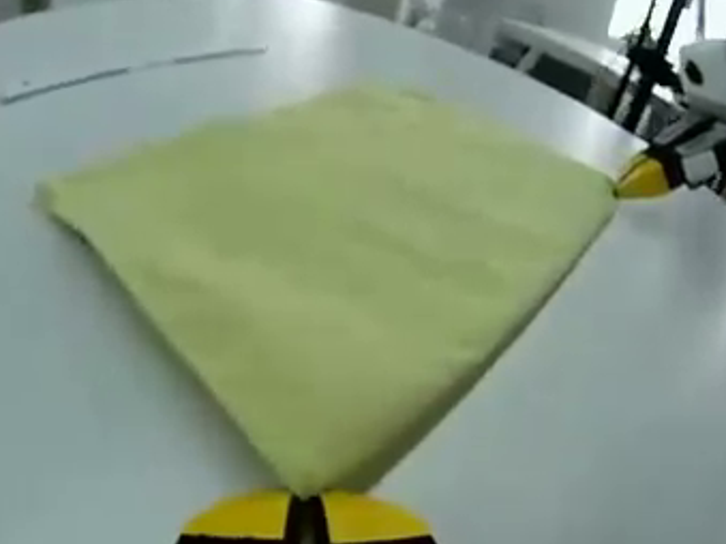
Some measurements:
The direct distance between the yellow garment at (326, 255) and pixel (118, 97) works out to 26 centimeters.
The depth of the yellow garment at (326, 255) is 19 centimeters.
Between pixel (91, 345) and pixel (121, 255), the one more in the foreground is pixel (91, 345).
